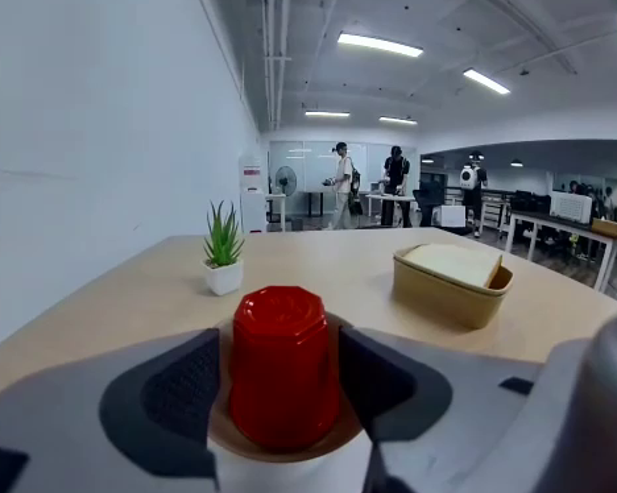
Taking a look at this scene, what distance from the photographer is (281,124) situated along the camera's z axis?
432.1cm

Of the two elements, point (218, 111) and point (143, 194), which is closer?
point (143, 194)

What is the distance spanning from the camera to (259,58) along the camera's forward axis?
2.43m

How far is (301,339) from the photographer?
0.269ft

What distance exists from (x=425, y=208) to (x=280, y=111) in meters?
3.76

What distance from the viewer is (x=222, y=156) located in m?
1.48

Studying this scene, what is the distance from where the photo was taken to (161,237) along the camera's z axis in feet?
1.94

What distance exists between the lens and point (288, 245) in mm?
517

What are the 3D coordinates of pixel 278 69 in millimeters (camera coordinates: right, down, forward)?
(-391, -2832, 2475)

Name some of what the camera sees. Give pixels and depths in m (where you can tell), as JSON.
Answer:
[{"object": "brown bowl", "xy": [248, 436]}, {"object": "cup", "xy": [282, 364], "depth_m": 0.081}]

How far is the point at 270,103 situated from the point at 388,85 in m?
2.74

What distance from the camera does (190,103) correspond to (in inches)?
30.62

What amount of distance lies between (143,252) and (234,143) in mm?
1949

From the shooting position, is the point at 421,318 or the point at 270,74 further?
the point at 270,74

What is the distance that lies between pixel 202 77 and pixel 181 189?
83.3 centimetres

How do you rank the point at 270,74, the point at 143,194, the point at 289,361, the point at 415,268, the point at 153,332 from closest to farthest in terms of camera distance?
the point at 289,361, the point at 153,332, the point at 415,268, the point at 143,194, the point at 270,74

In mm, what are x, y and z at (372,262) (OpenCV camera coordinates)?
(133, 35, 413)

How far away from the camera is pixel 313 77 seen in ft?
11.29
